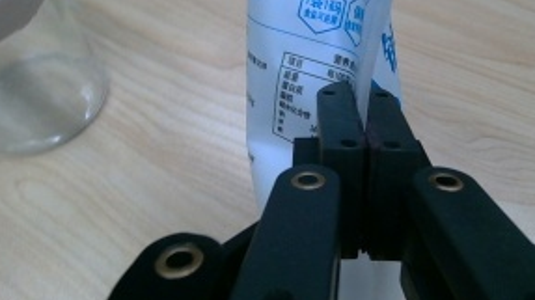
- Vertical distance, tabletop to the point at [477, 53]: 0 cm.
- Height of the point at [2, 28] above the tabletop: 8 cm.
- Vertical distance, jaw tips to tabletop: 11 cm.
